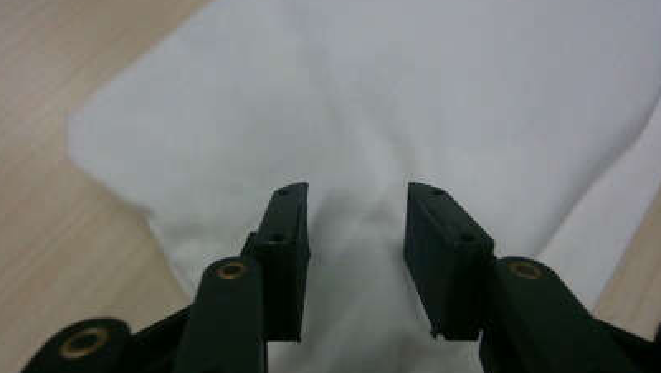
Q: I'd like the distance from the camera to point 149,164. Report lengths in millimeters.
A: around 162 millimeters
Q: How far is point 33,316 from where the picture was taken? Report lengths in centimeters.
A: around 14.2 centimeters
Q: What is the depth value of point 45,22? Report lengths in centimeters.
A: around 20.1 centimeters
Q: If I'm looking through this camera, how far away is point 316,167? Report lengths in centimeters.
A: around 16.4 centimeters
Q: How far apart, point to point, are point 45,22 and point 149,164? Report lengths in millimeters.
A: around 122 millimeters
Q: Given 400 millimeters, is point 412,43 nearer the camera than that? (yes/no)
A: yes
